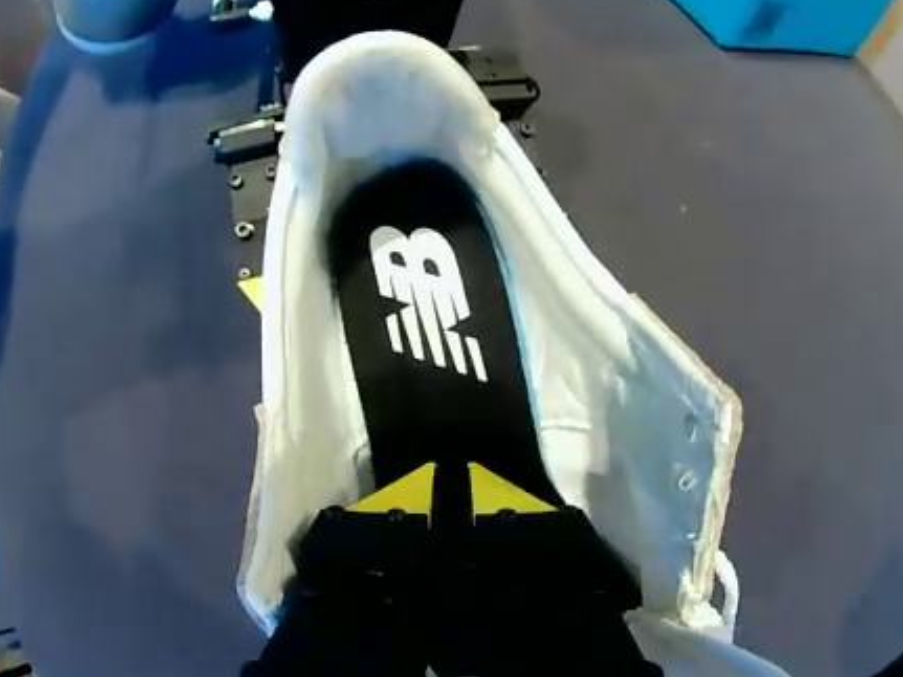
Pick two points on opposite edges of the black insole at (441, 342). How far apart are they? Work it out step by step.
Real size: about 4.6 cm
Edges: (352, 365), (513, 325)
Size in the image = sqrt((513 - 352)^2 + (365 - 325)^2) = 166 px
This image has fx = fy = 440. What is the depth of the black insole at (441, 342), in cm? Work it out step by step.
Distance = focal length * real size / size in the image = 440 * 4.6 / 166 = 12.2 cm
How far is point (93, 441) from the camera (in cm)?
16.1
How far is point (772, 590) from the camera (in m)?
0.15
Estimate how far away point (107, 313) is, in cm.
18.4
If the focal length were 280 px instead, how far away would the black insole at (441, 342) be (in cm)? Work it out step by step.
Distance = focal length * real size / size in the image = 280 * 4.6 / 166 = 7.8 cm
